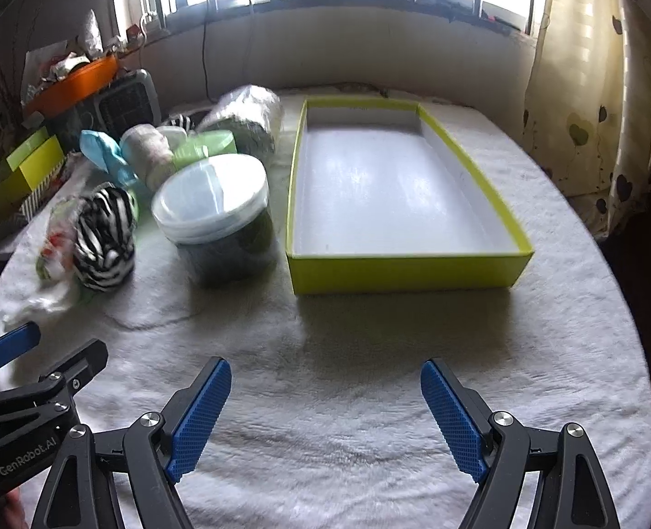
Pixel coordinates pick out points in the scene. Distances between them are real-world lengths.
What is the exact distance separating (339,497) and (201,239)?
0.140 m

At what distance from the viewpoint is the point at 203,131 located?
0.705ft

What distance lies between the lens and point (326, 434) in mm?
114

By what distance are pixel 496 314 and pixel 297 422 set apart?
134 millimetres

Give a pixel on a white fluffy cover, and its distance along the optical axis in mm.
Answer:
[348, 483], 98 mm

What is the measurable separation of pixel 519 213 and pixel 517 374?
0.537 feet

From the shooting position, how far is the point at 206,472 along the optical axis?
0.325 ft

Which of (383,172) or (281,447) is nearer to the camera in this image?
(281,447)

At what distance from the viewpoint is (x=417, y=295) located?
0.163 meters

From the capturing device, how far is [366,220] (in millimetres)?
206

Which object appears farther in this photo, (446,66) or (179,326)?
(446,66)

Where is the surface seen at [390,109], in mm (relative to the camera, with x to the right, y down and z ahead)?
(86, -206, 325)

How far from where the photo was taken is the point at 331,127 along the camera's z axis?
324mm

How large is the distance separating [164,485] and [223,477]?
7.5cm

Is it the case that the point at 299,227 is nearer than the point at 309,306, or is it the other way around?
the point at 309,306

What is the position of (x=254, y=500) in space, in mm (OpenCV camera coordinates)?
(-33, 106, 91)

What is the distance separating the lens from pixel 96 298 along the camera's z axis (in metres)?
0.169

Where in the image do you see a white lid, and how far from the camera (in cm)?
[216,208], 13.3 cm

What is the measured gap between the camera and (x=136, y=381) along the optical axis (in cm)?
12.9
